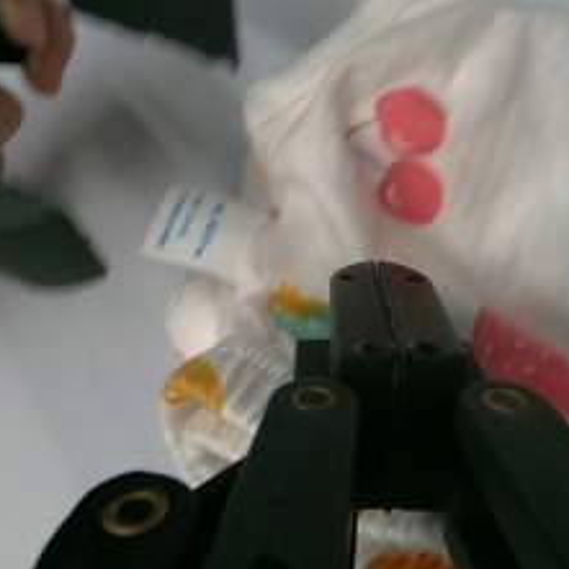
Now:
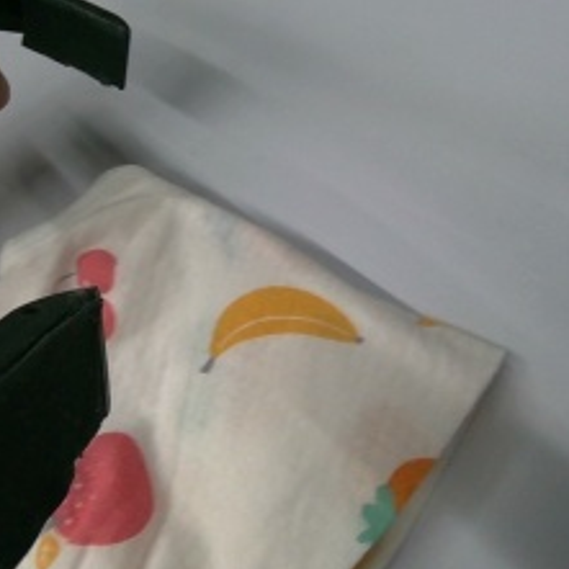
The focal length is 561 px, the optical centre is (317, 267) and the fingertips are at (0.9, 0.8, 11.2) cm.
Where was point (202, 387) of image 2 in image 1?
out of view
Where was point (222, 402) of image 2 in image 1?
out of view
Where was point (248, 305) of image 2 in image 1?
out of view
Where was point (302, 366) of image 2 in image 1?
out of view
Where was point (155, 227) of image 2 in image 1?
[502, 54]
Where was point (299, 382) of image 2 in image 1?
out of view
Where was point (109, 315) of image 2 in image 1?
[433, 186]
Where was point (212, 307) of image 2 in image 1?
out of view
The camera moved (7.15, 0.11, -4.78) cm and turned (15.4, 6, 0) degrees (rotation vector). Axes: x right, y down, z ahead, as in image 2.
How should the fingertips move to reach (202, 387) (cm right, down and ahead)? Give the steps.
Same point in image 1: out of view, so can't triangulate
Depth by eye ≈ 15.3 cm
Right of the camera = (x − centre x) × depth ÷ focal length = (202 − 317) × 15.3 ÷ 561 = -3.1 cm
Down from the camera = (y − centre y) × depth ÷ focal length = (387 − 267) × 15.3 ÷ 561 = 3.3 cm
Offset = (right, down, depth) − fingertips = (-3.1, 3.3, 15.3) − (0.9, 0.8, 11.2) = (-4.0, 2.5, 4.1) cm
Between the fingers? no
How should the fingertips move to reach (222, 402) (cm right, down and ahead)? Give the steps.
Same point in image 1: out of view, so can't triangulate
Depth by eye ≈ 14.9 cm
Right of the camera = (x − centre x) × depth ÷ focal length = (222 − 317) × 14.9 ÷ 561 = -2.5 cm
Down from the camera = (y − centre y) × depth ÷ focal length = (402 − 267) × 14.9 ÷ 561 = 3.6 cm
Offset = (right, down, depth) − fingertips = (-2.5, 3.6, 14.9) − (0.9, 0.8, 11.2) = (-3.4, 2.8, 3.7) cm
Between the fingers? no
